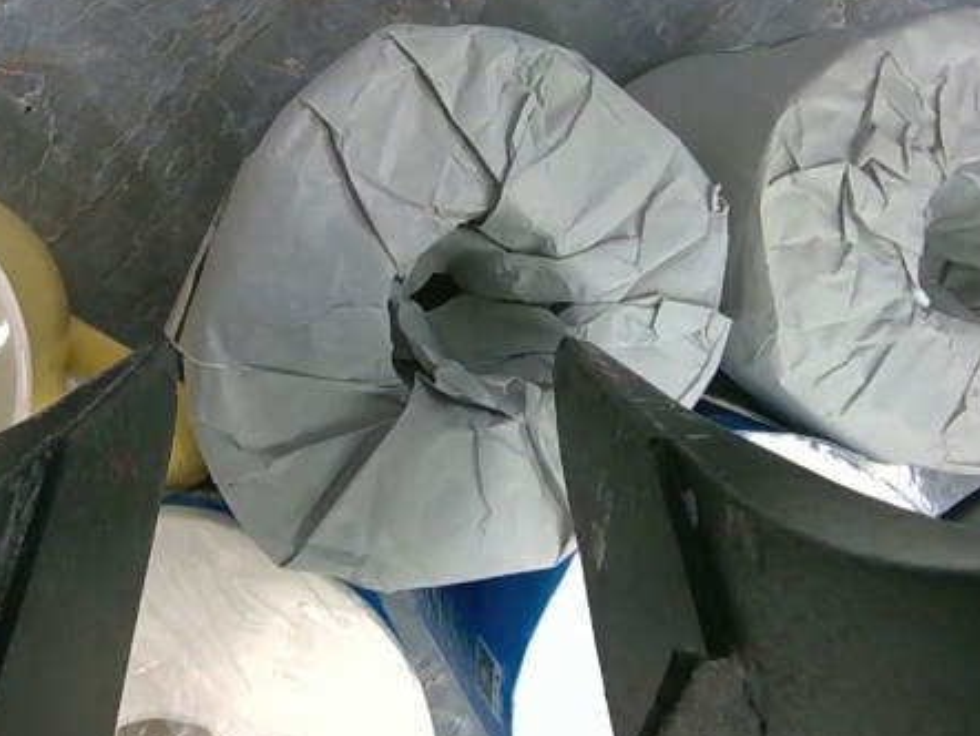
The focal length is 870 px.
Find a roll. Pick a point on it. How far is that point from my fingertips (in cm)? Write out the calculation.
Where the fingertips would meet: pixel (363, 365), depth ≈ 14.9 cm
Roll: pixel (890, 165), depth ≈ 17.2 cm
Forward = object depth - fingertip depth = 17.2 - 14.9 = 2.3 cm
Right of the fingertips ≈ 10.5 cm
Down from the fingertips ≈ -3.7 cm
Total distance = √(forward² + right² + down²) = √(2.3² + 10.5² + (-3.7)²) = 11.4 cm
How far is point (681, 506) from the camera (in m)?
0.089
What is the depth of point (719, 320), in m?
0.171
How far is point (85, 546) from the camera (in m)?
0.103
